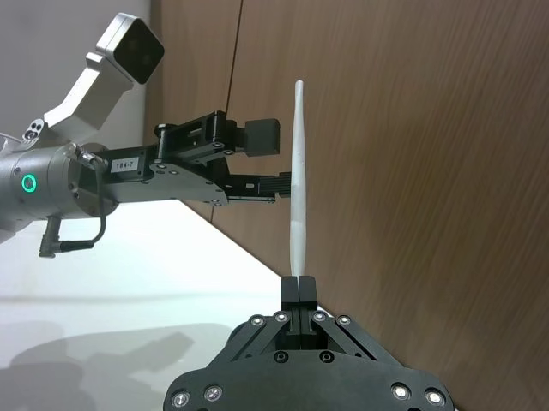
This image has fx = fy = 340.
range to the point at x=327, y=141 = 50.1 cm
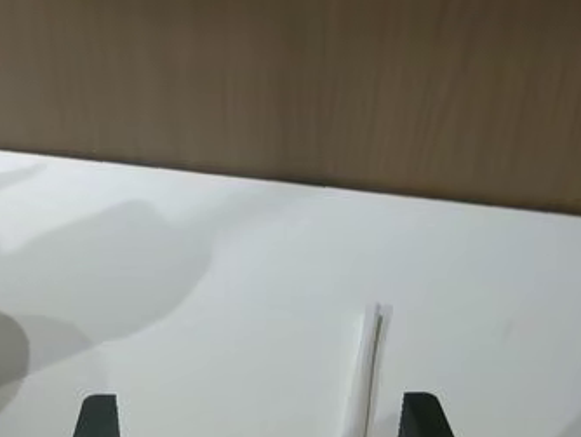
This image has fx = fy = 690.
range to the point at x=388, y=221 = 39.9 cm
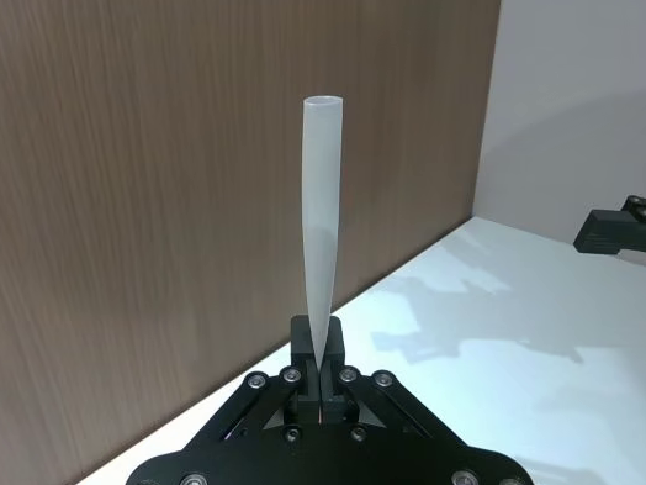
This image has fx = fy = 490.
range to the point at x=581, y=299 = 61.0 cm
